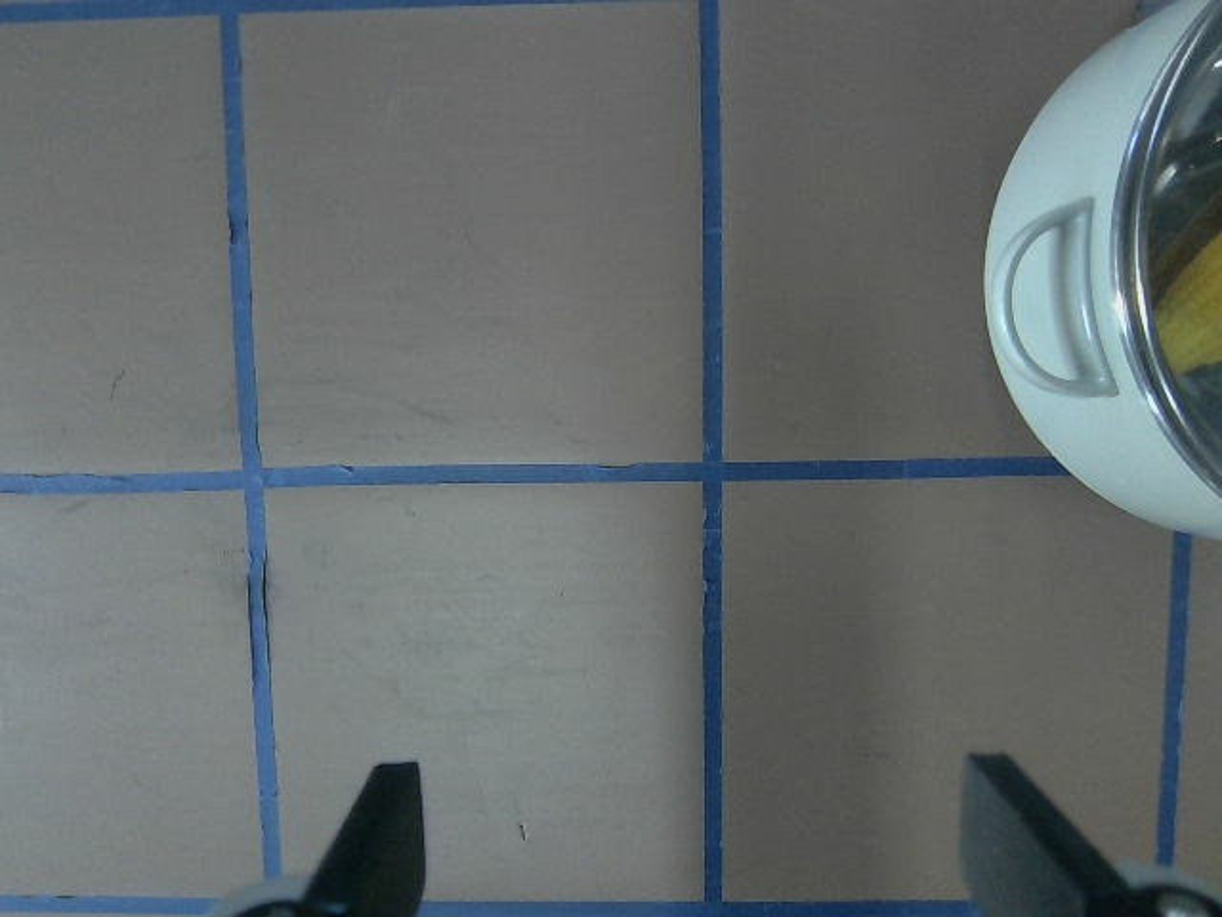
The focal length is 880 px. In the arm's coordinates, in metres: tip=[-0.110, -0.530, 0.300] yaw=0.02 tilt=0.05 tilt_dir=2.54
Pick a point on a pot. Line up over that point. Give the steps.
Pot: at (1089, 325)
Where the gripper would land: (662, 528)
Gap right in the picture ≈ 0.153 m
Gap up in the picture ≈ 0.093 m
Picture right, in the arm's axes = (cos(yaw), sin(yaw)) = (cos(0.02), sin(0.02)) = (1.000, 0.020)
Picture up, in the arm's axes = (-sin(yaw), cos(yaw)) = (-0.020, 1.000)
Move = gap right * picture right + gap up * picture up = 0.153 * (1.000, 0.020) + 0.093 * (-0.020, 1.000) = (0.151, 0.096) m
Target = tip + move = (-0.110, -0.530) + (0.151, 0.096) = (0.041, -0.434) m
Distance to move = sqrt(0.151^2 + 0.096^2) = 0.179 m
Lined up already (within 0.02 m)? 0.179 >= 0.02, so no
